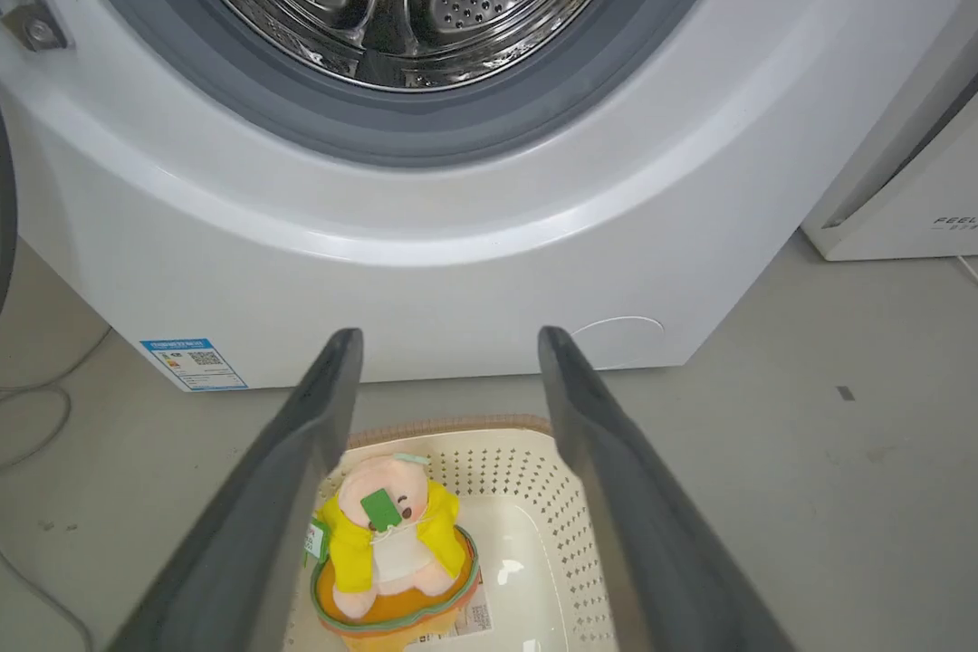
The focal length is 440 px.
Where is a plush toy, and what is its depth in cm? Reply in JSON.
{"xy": [388, 514], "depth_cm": 33.3}
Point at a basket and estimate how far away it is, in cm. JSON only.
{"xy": [497, 465], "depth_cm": 41.9}
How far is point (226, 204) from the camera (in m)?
0.323
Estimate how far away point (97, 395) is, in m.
0.559
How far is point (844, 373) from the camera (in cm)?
56.6
